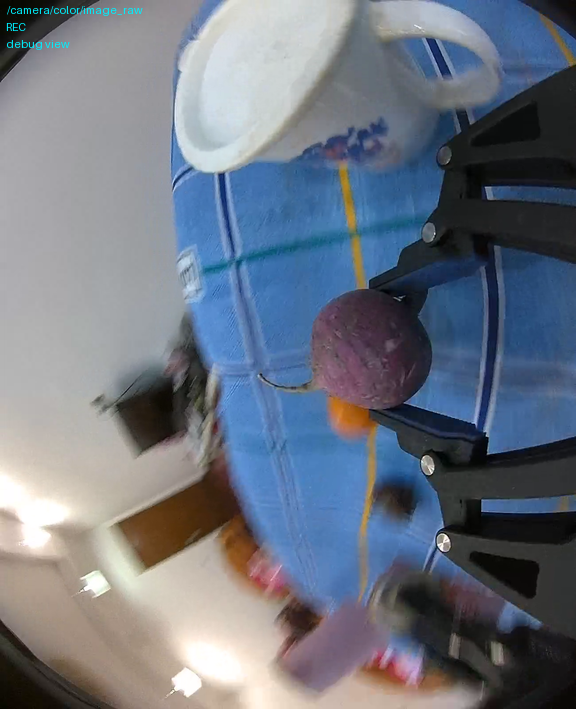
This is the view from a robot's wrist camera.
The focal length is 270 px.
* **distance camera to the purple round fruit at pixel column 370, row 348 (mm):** 89
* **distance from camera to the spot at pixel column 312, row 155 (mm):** 75
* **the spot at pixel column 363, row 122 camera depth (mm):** 62
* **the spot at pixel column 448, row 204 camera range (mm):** 62
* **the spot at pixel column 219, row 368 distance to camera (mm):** 198
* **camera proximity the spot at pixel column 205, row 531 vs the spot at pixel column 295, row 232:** spot at pixel column 295, row 232
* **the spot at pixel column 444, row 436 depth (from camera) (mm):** 69
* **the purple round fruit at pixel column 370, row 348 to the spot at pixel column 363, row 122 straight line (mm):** 77
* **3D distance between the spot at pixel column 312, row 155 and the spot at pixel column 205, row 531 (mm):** 4581
